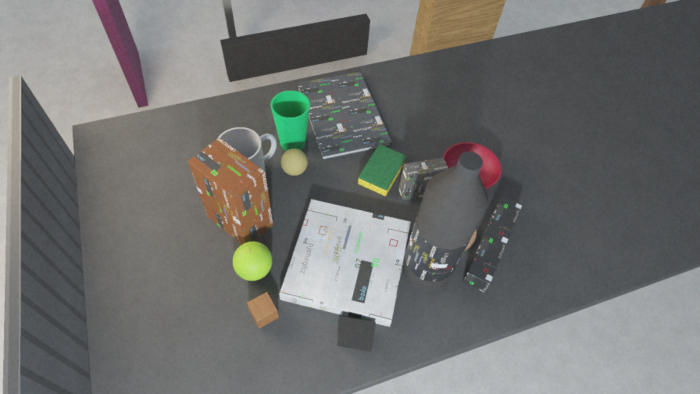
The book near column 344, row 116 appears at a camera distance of 1.060 meters.
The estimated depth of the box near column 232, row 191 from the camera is 0.752 meters.
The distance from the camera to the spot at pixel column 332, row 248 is 0.865 meters.
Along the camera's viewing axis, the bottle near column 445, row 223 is 0.675 meters out.
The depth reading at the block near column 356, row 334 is 0.781 meters.
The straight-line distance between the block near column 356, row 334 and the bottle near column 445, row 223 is 0.240 meters.
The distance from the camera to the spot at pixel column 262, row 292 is 0.841 meters.
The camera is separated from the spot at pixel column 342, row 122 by 1.050 meters.
